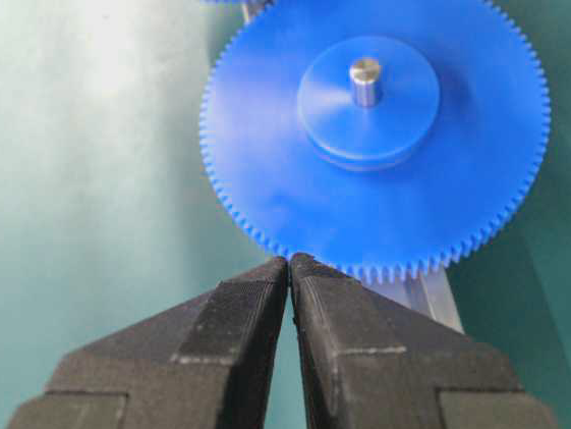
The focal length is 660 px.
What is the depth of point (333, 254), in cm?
26.7
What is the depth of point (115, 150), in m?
0.35
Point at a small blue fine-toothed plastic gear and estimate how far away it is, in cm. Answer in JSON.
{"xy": [391, 189], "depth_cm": 27.2}
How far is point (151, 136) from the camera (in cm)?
35.2
